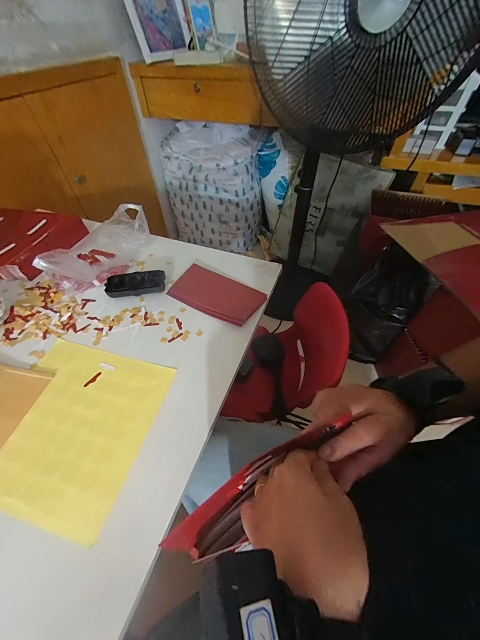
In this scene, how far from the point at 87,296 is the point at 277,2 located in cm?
68.0

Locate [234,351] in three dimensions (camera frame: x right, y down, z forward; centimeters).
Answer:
(-0.9, 5.3, 41.1)

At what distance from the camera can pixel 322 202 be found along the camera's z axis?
1048mm

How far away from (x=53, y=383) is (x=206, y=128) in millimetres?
1284

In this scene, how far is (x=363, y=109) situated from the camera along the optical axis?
0.581m

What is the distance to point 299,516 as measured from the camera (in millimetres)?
157

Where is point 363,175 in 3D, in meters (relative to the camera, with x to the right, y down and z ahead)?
(0.473, -0.554, 0.941)

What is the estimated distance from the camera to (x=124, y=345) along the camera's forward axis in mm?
420

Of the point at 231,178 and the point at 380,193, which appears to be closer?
the point at 380,193

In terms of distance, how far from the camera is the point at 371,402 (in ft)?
0.772

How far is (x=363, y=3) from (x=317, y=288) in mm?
536

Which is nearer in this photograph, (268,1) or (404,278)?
(268,1)

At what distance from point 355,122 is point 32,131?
888 millimetres

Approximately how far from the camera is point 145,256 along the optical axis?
56.8 centimetres

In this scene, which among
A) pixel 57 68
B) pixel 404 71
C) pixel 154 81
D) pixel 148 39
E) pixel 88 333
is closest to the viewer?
pixel 88 333

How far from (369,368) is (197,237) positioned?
1119mm

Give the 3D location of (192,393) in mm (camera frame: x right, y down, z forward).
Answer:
(-73, 112, 374)

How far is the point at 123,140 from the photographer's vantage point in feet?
3.477

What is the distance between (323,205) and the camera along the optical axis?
1.056m

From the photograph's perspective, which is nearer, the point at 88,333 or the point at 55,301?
the point at 88,333

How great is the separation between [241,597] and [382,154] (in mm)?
1196

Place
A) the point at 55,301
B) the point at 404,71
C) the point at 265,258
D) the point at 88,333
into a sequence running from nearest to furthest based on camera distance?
the point at 88,333, the point at 55,301, the point at 404,71, the point at 265,258

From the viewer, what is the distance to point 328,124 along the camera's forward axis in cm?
61.0
